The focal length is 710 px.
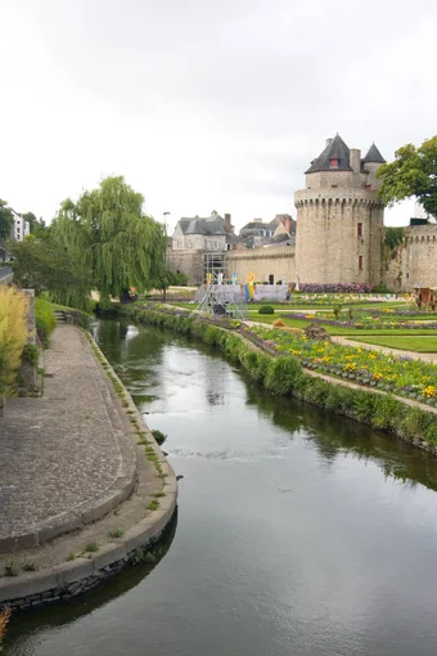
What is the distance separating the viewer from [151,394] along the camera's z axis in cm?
1888

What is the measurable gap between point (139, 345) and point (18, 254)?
27.5 feet

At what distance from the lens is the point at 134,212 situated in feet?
149

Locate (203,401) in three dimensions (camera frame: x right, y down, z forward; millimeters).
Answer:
(-375, 1879, 17995)

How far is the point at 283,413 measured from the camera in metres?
16.7

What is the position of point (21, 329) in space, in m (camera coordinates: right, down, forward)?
(-3.68, 0.04, 13.30)

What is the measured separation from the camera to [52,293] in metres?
40.8

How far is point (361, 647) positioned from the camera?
641cm

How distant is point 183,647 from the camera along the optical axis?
631cm

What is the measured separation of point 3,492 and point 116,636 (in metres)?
2.65

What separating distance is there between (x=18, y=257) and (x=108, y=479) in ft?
91.3

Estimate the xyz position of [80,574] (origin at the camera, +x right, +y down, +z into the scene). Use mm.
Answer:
(-1358, 2420, 6936)

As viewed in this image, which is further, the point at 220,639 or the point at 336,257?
the point at 336,257

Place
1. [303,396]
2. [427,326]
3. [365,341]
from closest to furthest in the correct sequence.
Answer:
[303,396], [365,341], [427,326]

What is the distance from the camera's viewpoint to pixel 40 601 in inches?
263

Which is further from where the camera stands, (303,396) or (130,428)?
(303,396)

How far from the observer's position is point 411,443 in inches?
523

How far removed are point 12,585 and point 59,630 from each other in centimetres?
61

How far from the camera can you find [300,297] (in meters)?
52.3

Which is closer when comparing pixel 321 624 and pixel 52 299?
pixel 321 624

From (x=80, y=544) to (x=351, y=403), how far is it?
29.9 ft

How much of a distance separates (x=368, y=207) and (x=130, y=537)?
56.7 metres

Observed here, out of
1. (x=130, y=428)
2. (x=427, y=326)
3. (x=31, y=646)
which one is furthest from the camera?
(x=427, y=326)
